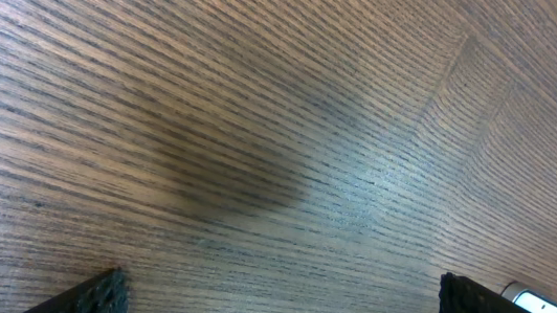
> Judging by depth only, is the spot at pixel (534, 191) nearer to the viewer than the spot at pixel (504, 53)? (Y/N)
N
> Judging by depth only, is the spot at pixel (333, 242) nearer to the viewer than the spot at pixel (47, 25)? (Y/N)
N
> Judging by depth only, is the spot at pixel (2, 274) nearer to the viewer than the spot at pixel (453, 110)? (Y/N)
Y
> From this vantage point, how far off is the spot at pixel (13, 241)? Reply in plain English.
Around 8.5 cm.
